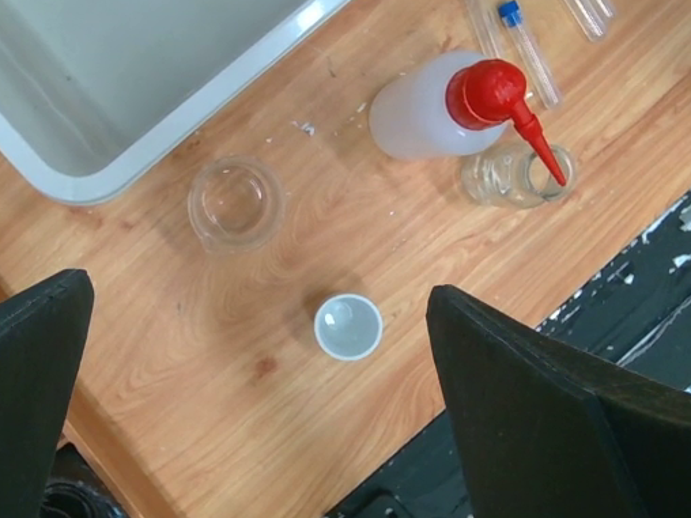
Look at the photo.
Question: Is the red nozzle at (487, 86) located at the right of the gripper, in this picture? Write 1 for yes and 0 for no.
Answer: 1

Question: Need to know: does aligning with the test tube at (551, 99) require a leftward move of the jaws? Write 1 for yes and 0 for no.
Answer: 0

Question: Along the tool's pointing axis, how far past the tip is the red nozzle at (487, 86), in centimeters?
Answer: 14.5 centimeters

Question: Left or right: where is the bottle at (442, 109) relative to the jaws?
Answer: Right

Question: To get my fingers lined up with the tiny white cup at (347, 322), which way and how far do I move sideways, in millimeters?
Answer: 59 millimeters right

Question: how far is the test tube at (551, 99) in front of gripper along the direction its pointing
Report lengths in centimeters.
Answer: 26.2 centimeters

